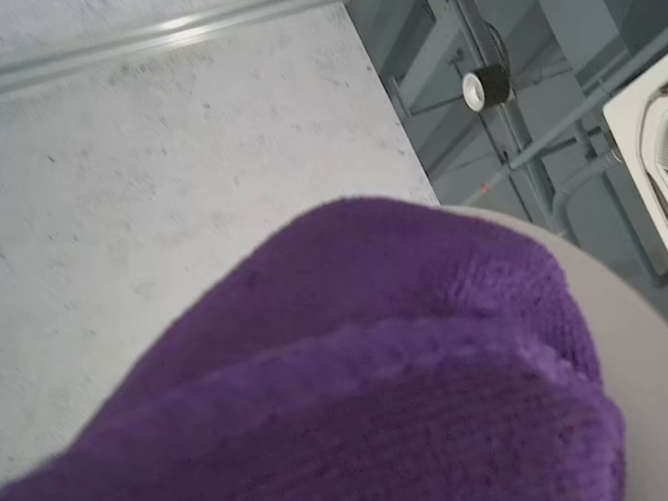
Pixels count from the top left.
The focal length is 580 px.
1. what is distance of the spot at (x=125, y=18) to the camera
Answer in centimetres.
77.3 cm
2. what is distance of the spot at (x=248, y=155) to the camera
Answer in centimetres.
81.5 cm
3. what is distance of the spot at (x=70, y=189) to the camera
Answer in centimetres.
77.4 cm
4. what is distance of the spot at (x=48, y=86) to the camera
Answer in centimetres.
78.9 cm
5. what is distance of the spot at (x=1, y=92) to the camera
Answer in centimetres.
77.2 cm
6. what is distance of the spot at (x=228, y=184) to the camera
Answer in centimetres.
80.4 cm
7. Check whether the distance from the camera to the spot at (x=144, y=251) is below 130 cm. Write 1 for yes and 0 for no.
1
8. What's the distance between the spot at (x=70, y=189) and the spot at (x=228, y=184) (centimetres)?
18.8 cm
